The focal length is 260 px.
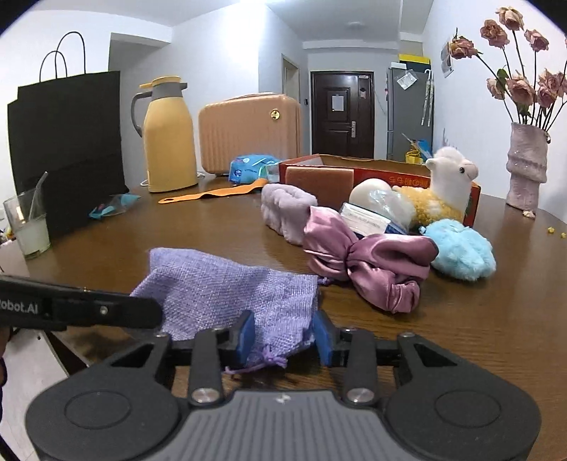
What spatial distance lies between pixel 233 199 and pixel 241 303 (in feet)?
1.18

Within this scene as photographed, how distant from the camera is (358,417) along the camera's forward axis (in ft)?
0.16

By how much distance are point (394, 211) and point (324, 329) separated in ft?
0.68

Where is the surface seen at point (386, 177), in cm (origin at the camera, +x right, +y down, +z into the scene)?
(14.6, -11.4, 34.9)

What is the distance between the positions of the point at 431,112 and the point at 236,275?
3.22m

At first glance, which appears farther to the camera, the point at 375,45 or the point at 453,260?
the point at 375,45

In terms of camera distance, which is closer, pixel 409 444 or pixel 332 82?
pixel 409 444

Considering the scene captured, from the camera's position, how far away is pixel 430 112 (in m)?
2.34

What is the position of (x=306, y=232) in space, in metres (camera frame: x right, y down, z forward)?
(0.017, -0.019, 0.209)

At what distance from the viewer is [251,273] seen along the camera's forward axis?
6.49 inches

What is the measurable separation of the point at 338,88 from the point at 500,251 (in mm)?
4825

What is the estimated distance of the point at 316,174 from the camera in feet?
1.17

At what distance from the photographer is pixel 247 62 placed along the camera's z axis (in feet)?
7.73

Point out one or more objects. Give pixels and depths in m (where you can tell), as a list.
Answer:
- vase [526,163]
- pouch [230,294]: 0.162 m
- blue fluffy ball [461,248]: 0.202 m
- red box [372,166]
- lilac plush roll [287,209]: 0.275 m
- pink satin bow [369,262]: 0.179 m

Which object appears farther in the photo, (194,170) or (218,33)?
(218,33)

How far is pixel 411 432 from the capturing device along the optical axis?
0.04m

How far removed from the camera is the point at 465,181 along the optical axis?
0.811 ft

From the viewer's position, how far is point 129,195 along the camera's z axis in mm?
475
